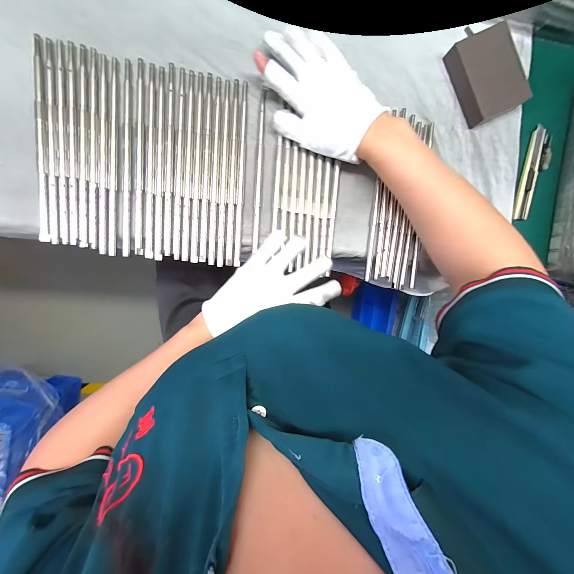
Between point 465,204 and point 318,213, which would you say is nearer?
point 465,204

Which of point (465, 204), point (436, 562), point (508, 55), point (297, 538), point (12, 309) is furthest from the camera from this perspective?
point (12, 309)

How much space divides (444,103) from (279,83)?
21.7 cm

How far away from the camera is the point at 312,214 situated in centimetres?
32.0

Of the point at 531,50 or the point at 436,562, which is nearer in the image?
the point at 436,562

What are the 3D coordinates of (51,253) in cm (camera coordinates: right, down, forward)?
(-105.7, -15.1, 115.8)

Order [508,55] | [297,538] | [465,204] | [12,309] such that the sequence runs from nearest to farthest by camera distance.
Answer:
1. [297,538]
2. [465,204]
3. [508,55]
4. [12,309]

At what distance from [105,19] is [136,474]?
0.437m

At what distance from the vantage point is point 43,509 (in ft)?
0.627

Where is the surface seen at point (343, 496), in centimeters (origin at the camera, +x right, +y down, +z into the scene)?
(2.9, 10.8, 13.3)

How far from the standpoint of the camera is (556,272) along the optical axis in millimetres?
354

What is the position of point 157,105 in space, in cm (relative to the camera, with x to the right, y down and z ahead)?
(-14.5, -20.3, 28.9)

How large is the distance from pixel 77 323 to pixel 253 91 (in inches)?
57.78

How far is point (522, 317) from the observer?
0.212 meters

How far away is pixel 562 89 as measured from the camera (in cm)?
35.7

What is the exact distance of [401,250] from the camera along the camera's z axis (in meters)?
0.338

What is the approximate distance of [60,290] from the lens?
4.001 ft

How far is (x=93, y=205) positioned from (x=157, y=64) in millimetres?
171

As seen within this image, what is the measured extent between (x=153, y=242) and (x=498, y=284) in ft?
1.171

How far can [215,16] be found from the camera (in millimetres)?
290

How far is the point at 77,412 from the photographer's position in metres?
0.264

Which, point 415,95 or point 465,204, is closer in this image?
point 465,204

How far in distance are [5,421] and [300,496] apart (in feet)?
3.169
